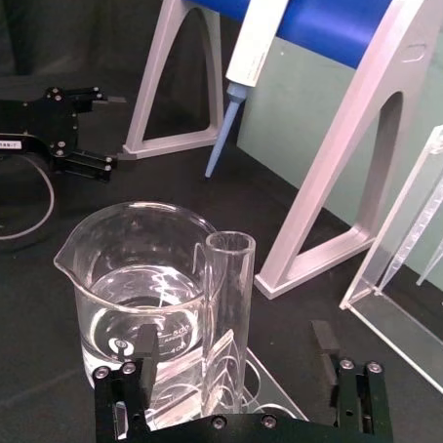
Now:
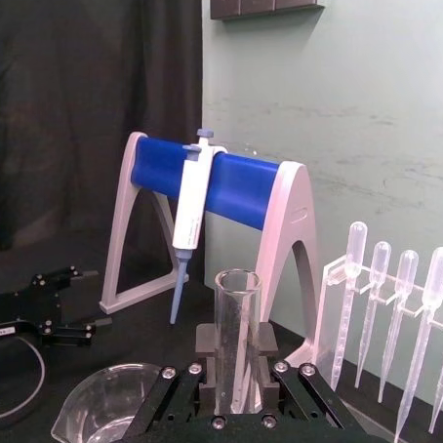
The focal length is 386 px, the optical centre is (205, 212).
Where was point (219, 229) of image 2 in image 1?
[261, 99]
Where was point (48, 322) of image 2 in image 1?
[61, 143]
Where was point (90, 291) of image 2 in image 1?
[113, 131]
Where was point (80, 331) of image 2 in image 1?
[98, 161]
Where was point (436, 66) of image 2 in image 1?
out of view
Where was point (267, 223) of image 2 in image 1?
[370, 56]
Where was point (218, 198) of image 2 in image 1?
[299, 20]
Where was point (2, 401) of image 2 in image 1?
[6, 225]
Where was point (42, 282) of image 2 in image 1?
[58, 97]
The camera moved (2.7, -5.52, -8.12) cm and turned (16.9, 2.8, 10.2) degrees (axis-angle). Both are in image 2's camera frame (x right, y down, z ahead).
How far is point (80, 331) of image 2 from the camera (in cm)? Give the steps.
Same point in image 1: (98, 161)
Lens distortion: small
Without the rotation = (98, 161) rotated by (-16.9, -2.8, -10.2) degrees = (79, 297)
Shift in y = 297 - 331 = -34 px
Pixels from centre = 297 - 212 = 85 px
Depth = (focal length * move down - pixels from centre * move ahead) / shift = (386 * (-5.52) - 85 * (-8.12)) / (-34) = (-2130.72 - (-690.2)) / (-34) = -1440.52 / (-34) = 42.4 cm
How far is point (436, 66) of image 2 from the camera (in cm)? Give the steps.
Same point in image 1: out of view, so can't triangulate
Depth: about 59.5 cm
